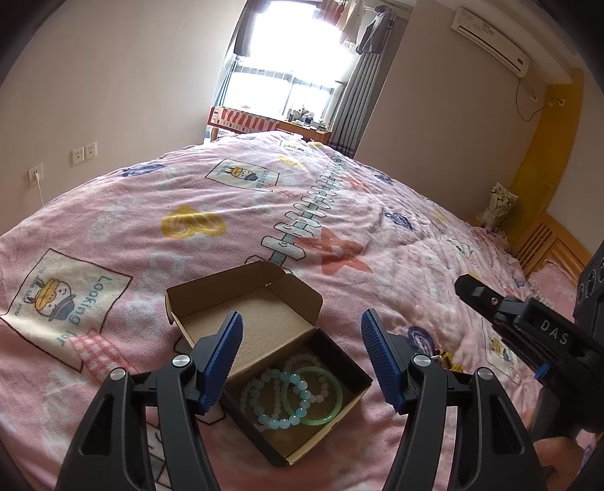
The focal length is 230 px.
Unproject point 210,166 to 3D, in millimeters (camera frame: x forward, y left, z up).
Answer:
(589, 255, 266)

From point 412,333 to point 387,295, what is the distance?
89 mm

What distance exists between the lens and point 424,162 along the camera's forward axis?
64.71 inches

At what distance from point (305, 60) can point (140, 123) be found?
6.563 feet

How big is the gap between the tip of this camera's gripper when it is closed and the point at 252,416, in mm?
152

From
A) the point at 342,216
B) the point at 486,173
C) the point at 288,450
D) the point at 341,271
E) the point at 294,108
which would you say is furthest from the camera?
the point at 294,108

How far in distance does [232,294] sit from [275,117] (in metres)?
2.027

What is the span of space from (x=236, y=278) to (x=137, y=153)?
1530 millimetres

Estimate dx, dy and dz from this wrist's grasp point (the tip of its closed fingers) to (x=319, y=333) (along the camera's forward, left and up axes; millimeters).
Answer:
(153, -25, -58)

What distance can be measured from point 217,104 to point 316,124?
4.505ft

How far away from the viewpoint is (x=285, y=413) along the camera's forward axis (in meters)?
0.214

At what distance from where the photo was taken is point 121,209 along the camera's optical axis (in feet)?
1.116

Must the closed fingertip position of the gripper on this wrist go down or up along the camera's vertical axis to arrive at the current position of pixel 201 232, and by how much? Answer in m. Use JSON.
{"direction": "up", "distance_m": 0.082}

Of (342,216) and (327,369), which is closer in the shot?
(327,369)

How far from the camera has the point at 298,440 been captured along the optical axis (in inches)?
7.64

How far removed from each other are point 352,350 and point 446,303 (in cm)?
32.9

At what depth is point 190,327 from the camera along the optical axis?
0.786 ft

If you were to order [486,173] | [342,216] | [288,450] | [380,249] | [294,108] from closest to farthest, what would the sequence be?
[288,450] → [380,249] → [342,216] → [486,173] → [294,108]

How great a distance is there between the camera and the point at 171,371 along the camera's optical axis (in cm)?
6.6

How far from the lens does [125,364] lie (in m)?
0.175

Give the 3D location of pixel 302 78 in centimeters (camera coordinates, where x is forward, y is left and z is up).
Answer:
(207.9, -2.5, 209.4)

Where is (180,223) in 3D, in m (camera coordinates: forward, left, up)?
(0.375, 0.215, 0.066)

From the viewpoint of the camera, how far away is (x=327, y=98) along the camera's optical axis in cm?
214.7

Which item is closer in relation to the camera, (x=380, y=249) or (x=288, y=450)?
(x=288, y=450)

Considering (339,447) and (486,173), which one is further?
(486,173)

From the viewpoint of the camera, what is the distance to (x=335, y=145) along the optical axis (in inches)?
89.84

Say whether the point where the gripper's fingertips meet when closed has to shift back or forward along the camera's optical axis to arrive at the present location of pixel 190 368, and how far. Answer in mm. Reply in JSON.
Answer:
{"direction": "back", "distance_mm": 60}
